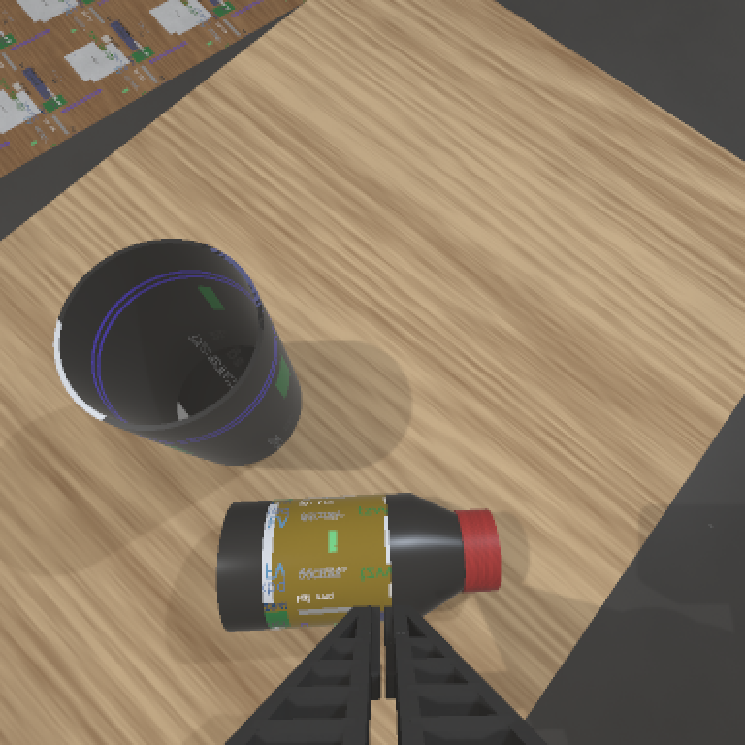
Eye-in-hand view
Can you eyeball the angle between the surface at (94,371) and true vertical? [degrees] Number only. 0
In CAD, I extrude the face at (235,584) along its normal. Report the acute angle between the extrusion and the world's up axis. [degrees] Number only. 14
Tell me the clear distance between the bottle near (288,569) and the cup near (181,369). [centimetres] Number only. 1.7
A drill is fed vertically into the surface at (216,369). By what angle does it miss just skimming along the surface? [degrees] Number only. 90
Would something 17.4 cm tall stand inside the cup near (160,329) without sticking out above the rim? No
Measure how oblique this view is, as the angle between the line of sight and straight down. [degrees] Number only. 17
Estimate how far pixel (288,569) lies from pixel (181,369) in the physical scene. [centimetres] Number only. 10.5
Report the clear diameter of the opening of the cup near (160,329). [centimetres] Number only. 5.6
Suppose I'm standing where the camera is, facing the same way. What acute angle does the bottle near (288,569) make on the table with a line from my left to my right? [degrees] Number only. 3
